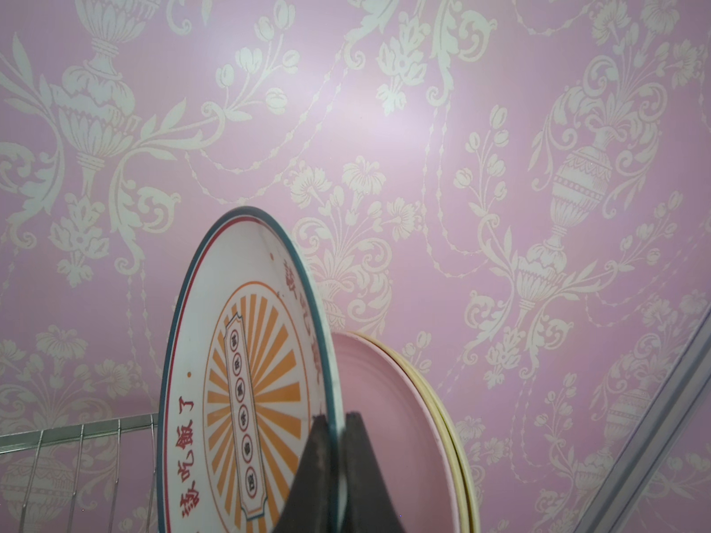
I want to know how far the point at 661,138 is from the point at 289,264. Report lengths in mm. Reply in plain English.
Straight-line distance, the point at 661,138 to the point at 289,264: 546 mm.
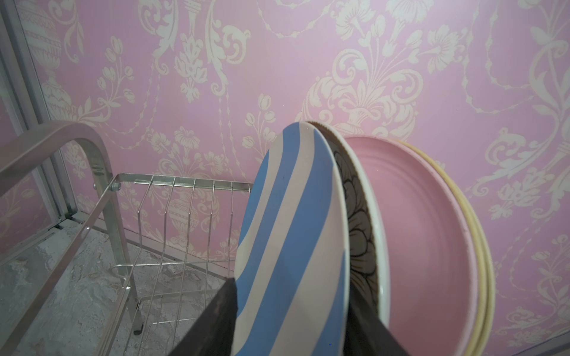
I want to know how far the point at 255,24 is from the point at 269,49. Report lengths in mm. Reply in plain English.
Straight-line distance, the point at 255,24 to the point at 269,49: 34 mm.
